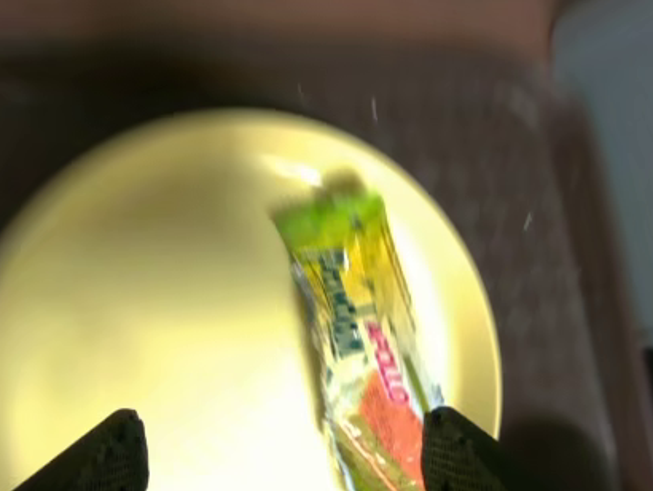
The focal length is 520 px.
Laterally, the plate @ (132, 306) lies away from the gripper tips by 50 mm to the left.
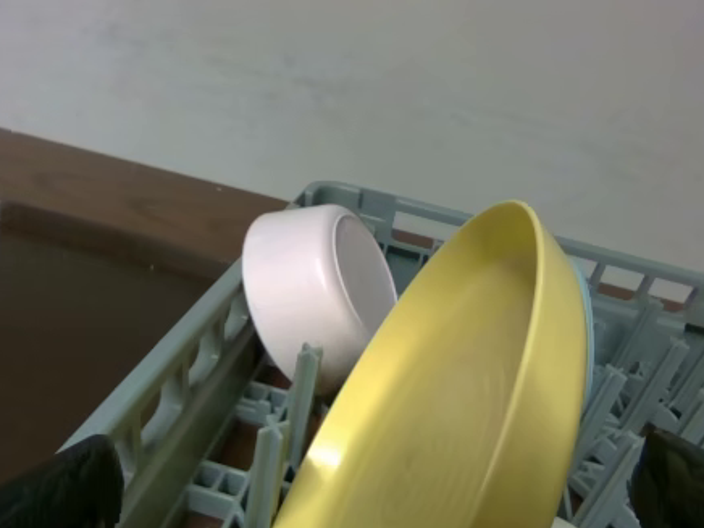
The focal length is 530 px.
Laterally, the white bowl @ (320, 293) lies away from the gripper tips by 26 mm to the left.
